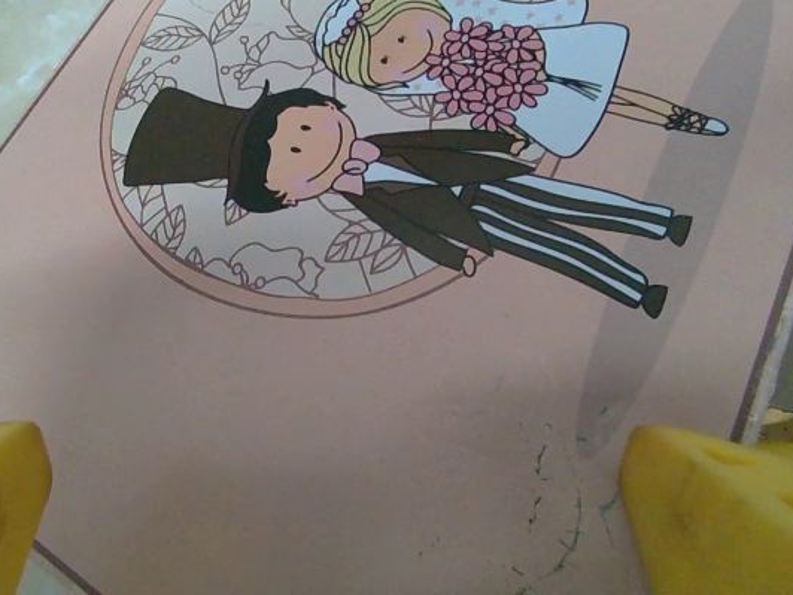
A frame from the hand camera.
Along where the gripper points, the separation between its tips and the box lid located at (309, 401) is 0.09 m.
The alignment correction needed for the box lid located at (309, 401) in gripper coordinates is 0.01 m left and 0.07 m down.
